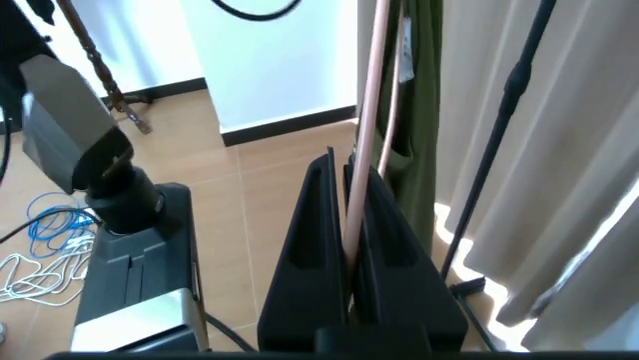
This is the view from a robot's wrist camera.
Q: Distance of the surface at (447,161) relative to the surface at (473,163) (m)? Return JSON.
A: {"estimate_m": 0.123}
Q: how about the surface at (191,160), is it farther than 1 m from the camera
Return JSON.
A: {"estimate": true}
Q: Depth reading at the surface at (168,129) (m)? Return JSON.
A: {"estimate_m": 2.102}
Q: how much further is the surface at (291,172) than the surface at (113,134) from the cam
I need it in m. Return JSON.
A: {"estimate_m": 1.254}
